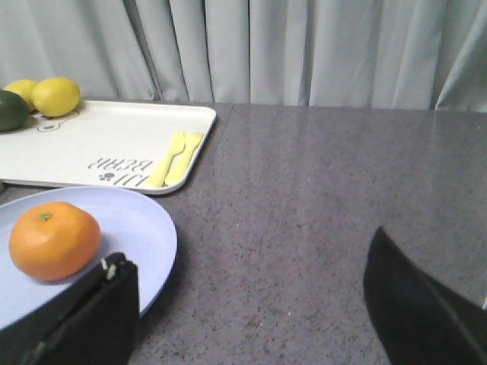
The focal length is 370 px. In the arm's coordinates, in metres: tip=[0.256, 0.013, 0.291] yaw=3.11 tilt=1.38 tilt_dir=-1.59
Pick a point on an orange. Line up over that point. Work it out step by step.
Orange: at (56, 236)
Going straight down, the gripper lands: below the image
Offset right in the image: about -0.167 m
Offset up in the image: about 0.163 m
Image right, in the arm's axes = (cos(yaw), sin(yaw)) = (cos(3.11), sin(3.11)) = (-1.000, 0.032)
Image up, in the arm's axes = (-sin(yaw), cos(yaw)) = (-0.032, -1.000)
Move = offset right * image right + offset up * image up = -0.167 * (-1.000, 0.032) + 0.163 * (-0.032, -1.000) = (0.162, -0.168) m
Target = tip + move = (0.256, 0.013) + (0.162, -0.168) = (0.418, -0.155) m
Distance to move = sqrt(0.162^2 + (-0.168)^2) = 0.233 m
Lined up before moving (within 0.02 m)? 0.233 >= 0.02, so no
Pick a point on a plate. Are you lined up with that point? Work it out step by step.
Plate: at (138, 227)
Going straight down, the gripper lands: below the image
Offset right in the image: about -0.123 m
Offset up in the image: about 0.228 m
Image right, in the arm's axes = (cos(yaw), sin(yaw)) = (cos(3.11), sin(3.11)) = (-1.000, 0.032)
Image up, in the arm's axes = (-sin(yaw), cos(yaw)) = (-0.032, -1.000)
Move = offset right * image right + offset up * image up = -0.123 * (-1.000, 0.032) + 0.228 * (-0.032, -1.000) = (0.116, -0.232) m
Target = tip + move = (0.256, 0.013) + (0.116, -0.232) = (0.372, -0.219) m
Distance to move = sqrt(0.116^2 + (-0.232)^2) = 0.259 m
Lined up (within 0.02 m)? 0.259 >= 0.02, so no
